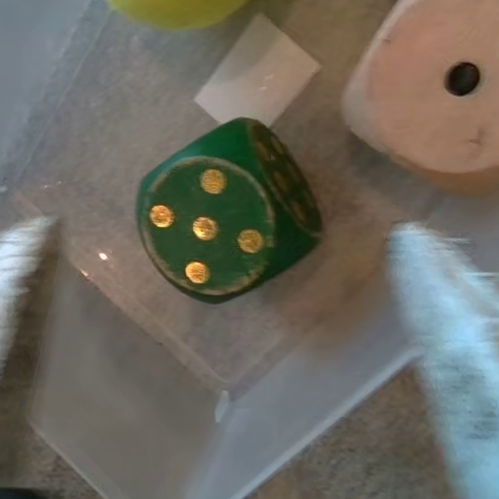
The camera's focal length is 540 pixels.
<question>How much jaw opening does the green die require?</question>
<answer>The estimated width of the green die is 66 millimeters.</answer>
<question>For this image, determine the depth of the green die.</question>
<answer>Along the camera's viewing axis, the green die is 179 millimeters out.</answer>
